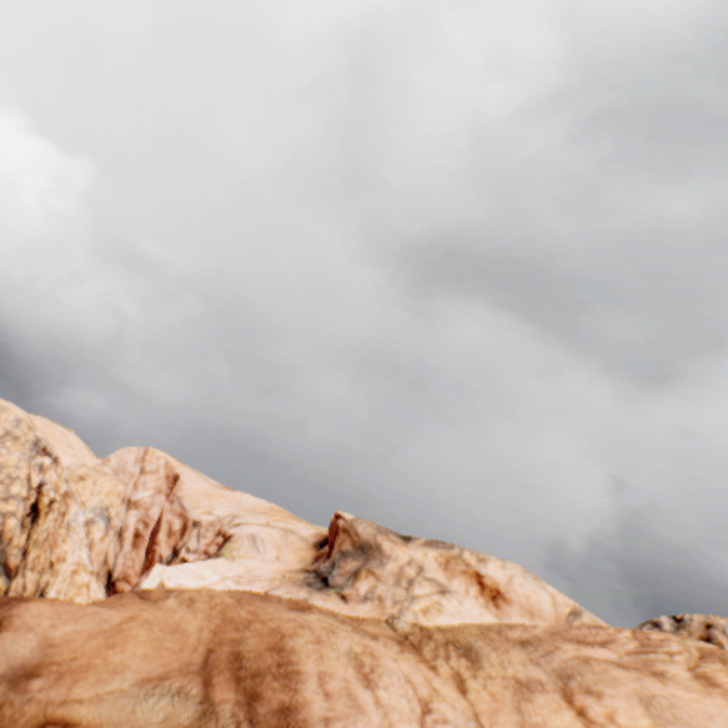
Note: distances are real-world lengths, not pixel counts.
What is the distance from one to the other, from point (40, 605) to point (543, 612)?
34569 mm

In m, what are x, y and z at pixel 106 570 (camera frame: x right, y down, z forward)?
(-20.57, 16.32, 44.13)

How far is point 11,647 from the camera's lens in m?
4.78

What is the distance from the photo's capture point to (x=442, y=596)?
35.0m

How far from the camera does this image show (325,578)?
35989 millimetres

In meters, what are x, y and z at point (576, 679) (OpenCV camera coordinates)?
(2.65, 4.09, 8.29)

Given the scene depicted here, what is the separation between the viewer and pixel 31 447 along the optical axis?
33.8m

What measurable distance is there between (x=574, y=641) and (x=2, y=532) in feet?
104

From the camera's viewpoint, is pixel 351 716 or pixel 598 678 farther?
pixel 598 678

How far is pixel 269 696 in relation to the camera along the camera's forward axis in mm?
5781

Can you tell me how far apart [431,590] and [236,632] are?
99.8ft

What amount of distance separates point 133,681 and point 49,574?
38.0 metres

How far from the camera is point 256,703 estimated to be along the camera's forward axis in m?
5.61

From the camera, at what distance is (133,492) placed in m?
48.2

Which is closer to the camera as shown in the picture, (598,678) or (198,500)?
(598,678)

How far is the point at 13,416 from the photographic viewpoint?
33.2 m

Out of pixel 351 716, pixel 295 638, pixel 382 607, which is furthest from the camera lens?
pixel 382 607

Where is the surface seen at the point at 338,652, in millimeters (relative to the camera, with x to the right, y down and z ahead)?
(-376, 3401, 7084)

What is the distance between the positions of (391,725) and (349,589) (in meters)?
30.2

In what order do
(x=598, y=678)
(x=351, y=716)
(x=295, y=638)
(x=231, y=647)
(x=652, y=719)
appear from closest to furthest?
(x=351, y=716)
(x=231, y=647)
(x=295, y=638)
(x=652, y=719)
(x=598, y=678)

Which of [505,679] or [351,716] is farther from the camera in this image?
[505,679]

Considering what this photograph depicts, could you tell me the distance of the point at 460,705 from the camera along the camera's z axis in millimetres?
7288

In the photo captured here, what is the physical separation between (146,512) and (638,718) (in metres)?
45.1
